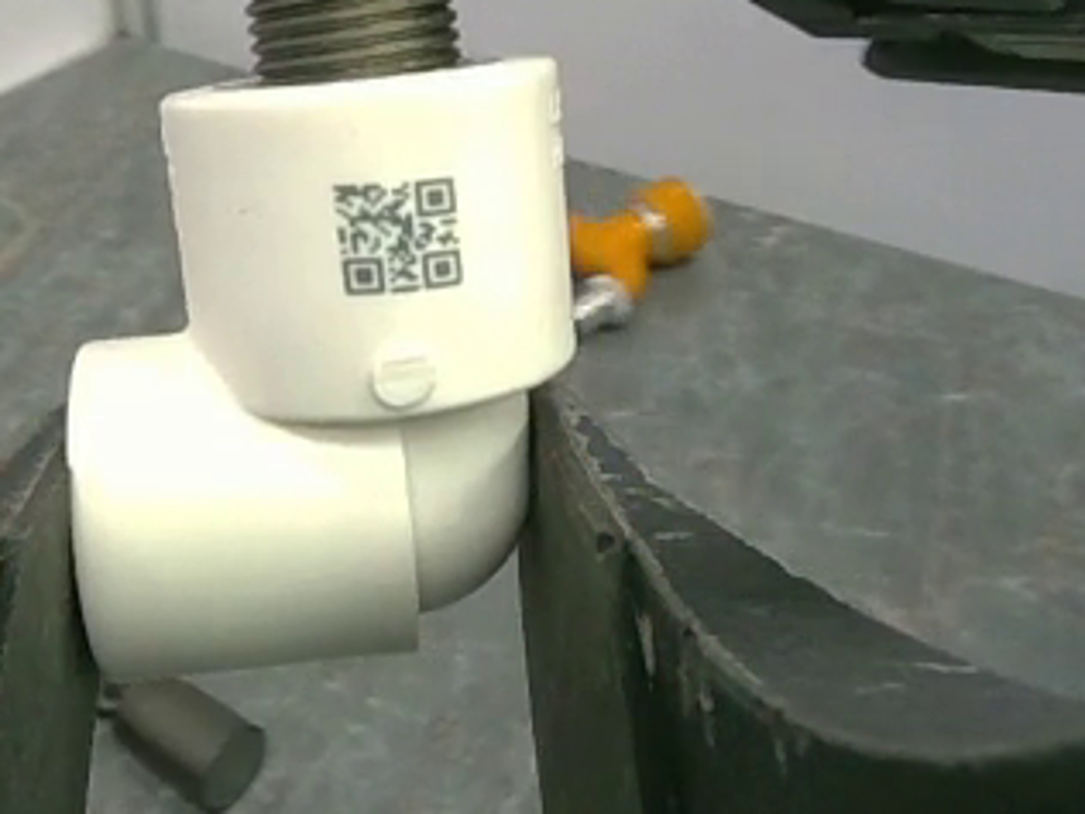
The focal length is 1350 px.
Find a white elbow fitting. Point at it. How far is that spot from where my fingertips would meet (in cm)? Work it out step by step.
Where the fingertips would meet: at (327, 423), depth: about 14.9 cm
White elbow fitting: at (303, 465), depth: about 12.4 cm
Forward = object depth - fingertip depth = 12.4 - 14.9 = -2.5 cm
Right of the fingertips: about -0.2 cm
Down from the fingertips: about 0.1 cm
Distance = sqrt(forward^2 + right^2 + down^2) = sqrt((-2.5)^2 + (-0.2)^2 + 0.1^2) = 2.5 cm
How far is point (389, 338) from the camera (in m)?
0.12
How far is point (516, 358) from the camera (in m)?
0.12
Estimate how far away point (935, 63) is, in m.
0.15
